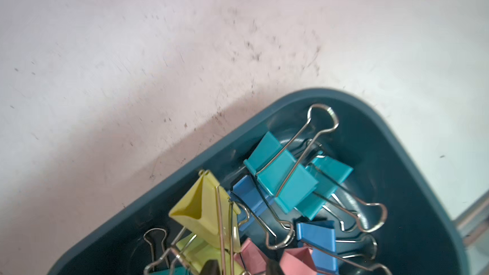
Question: Would shifting the yellow clip at x=195, y=212 a little to the left in the picture bring it closer to the pink clip at x=297, y=263 there?
Answer: no

Question: Would a small leftward shift of the gripper, as seen by the wrist camera, take it away from or toward the blue clip at x=316, y=233?
Answer: away from

Question: To tap the blue clip at x=316, y=233 on the edge nearest to the gripper, which edge should the gripper aim for, left or right as seen by the camera?
Answer: left

Question: Which direction, left or right, would the pink clip at x=297, y=263 need to go to end up on the other side of the yellow clip at x=195, y=212 as seen by the camera?
Answer: left

